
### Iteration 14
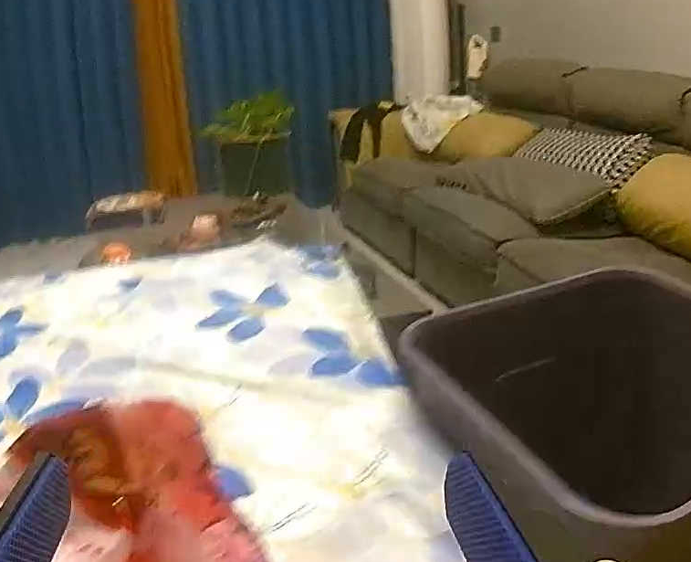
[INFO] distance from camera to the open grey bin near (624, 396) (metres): 0.43
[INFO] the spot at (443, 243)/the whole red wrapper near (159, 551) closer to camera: whole red wrapper near (159, 551)

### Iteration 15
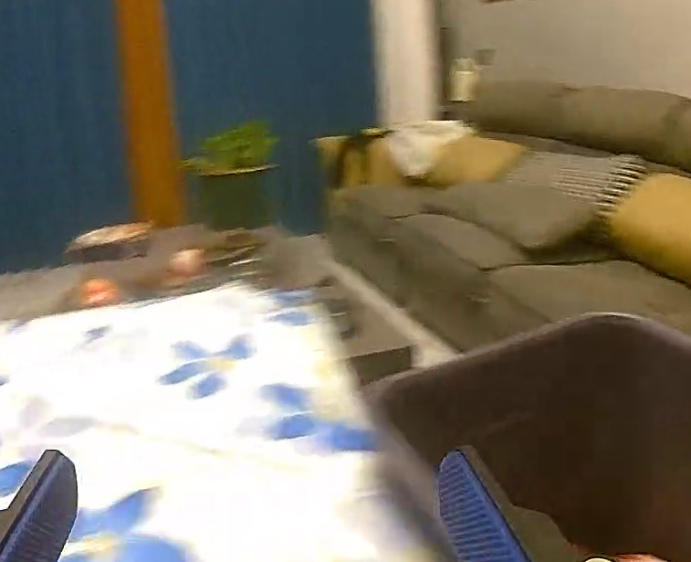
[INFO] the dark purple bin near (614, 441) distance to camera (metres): 0.40
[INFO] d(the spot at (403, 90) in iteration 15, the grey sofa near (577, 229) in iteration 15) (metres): 1.81
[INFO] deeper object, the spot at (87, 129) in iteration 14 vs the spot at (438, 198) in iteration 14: spot at (87, 129) in iteration 14
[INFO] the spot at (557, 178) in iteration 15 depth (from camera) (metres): 1.94
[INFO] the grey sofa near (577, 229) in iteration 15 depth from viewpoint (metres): 1.68
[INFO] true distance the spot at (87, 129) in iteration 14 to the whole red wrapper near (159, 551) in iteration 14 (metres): 3.18
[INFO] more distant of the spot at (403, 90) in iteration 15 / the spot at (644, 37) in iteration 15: spot at (403, 90) in iteration 15
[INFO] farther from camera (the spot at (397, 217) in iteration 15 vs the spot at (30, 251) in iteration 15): spot at (30, 251) in iteration 15
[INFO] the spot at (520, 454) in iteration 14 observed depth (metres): 0.24
